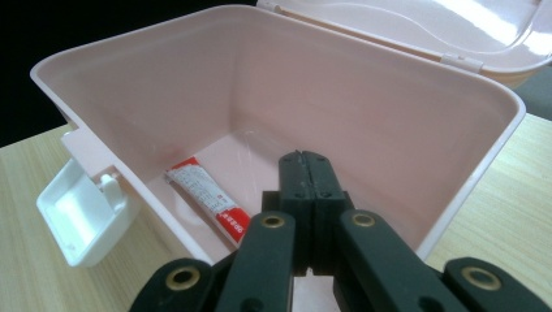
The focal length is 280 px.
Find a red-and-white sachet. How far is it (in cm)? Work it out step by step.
Location: (207, 195)
Endpoints: (203, 207), (222, 188)
Span in the image = √((222 − 203)² + (207 − 188)²) = 27 px
Physical span ≈ 2.2 cm
Depth = focal length × physical span / span in the image = 280 × 2.2 / 27 = 22.8 cm
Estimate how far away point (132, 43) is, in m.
0.206
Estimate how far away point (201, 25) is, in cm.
23.6
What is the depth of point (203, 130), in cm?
28.6
